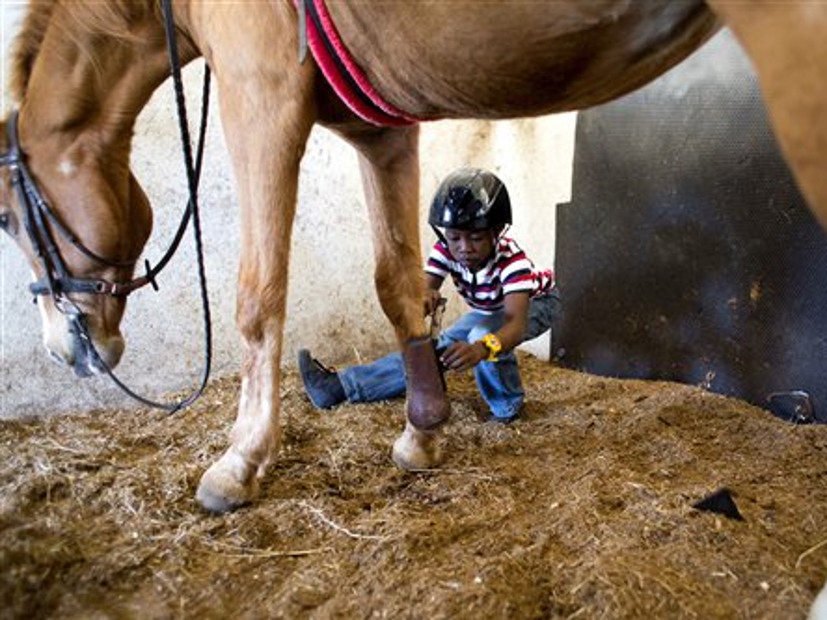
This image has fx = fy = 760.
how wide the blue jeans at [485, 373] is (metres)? 0.303 metres.
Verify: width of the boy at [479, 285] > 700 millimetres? No.
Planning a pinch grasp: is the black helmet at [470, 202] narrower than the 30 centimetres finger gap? Yes.
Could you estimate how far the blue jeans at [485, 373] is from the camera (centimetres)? 222.6 centimetres.
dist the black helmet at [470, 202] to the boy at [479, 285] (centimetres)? 27.3 centimetres.
